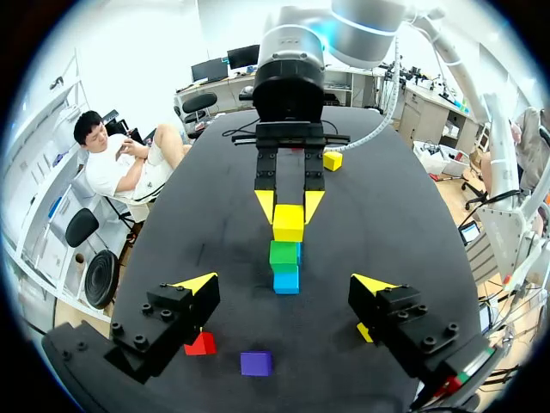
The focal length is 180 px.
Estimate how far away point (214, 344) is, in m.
0.18
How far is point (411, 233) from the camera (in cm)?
26.0
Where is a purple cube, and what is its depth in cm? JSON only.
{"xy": [254, 363], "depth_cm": 14.4}
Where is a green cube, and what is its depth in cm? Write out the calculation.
Position in the image: (284, 253)
Edges: (283, 242), (283, 273)
Apparent span = 273 - 242 = 31 px
Physical span ≈ 3.7 cm
Depth = focal length · physical span / apparent span = 180 · 3.7 / 31 = 21.5 cm
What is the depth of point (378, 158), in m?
0.39
